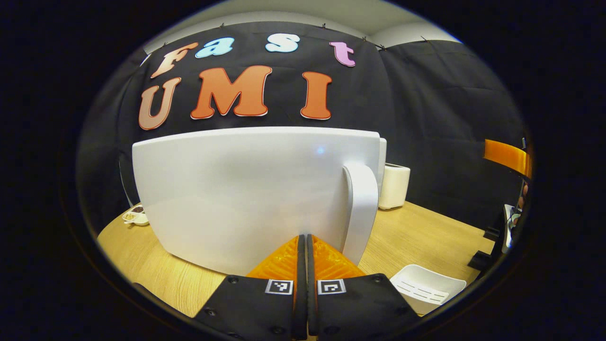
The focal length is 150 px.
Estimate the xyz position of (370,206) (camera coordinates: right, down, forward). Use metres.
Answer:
(0.058, 0.032, 0.115)

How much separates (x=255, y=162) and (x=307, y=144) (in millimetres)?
49

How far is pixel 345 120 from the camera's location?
659 mm

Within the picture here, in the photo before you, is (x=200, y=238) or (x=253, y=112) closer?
(x=200, y=238)

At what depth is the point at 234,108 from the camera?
1.913 feet

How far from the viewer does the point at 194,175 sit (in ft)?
0.41

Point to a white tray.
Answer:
(428, 290)

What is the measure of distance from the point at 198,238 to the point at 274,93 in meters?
0.69

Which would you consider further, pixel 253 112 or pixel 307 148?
pixel 253 112

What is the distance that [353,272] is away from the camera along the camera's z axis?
76mm

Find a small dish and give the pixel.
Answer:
(135, 216)

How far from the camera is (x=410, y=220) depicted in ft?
1.23

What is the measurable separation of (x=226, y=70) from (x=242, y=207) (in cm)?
79.3

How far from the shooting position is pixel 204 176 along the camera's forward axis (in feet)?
0.41

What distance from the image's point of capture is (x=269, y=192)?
13.4 cm

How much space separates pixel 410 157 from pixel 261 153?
77.5 centimetres

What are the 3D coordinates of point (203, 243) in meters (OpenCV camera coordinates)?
(-0.126, 0.102, 0.143)

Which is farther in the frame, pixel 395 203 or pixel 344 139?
pixel 395 203

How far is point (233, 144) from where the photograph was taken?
12.3 cm
